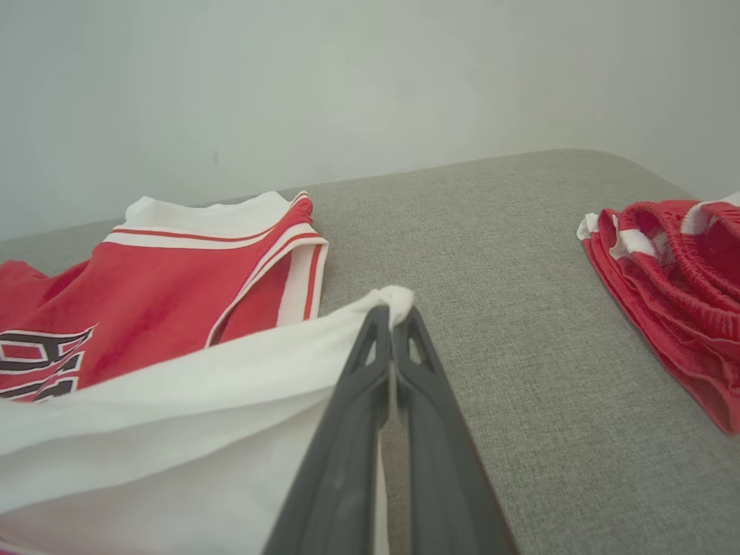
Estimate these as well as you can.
The distance between the lens and the spot at 475,190 is 329 millimetres.
In this image, the depth of the spot at 695,127 is roughly 545 millimetres.
The depth of the spot at 496,126 is 540 millimetres.
In the real scene, the spot at 15,154 and the spot at 695,127 are separated by 986 millimetres, point to point.
